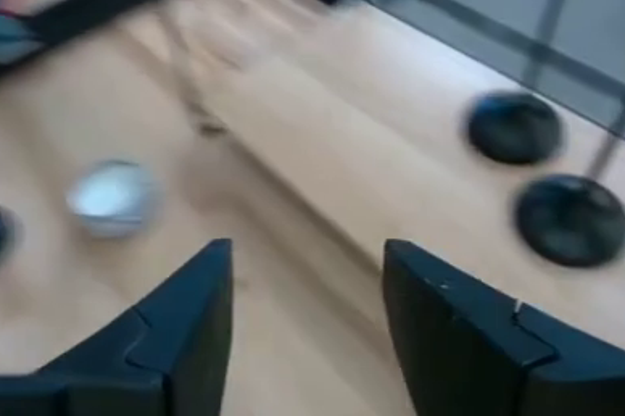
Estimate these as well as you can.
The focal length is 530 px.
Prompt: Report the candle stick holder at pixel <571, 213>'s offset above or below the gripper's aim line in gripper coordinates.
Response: 0.077 meters down

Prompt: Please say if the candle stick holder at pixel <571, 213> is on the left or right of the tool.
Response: right

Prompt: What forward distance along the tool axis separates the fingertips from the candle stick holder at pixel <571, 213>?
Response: 0.199 meters

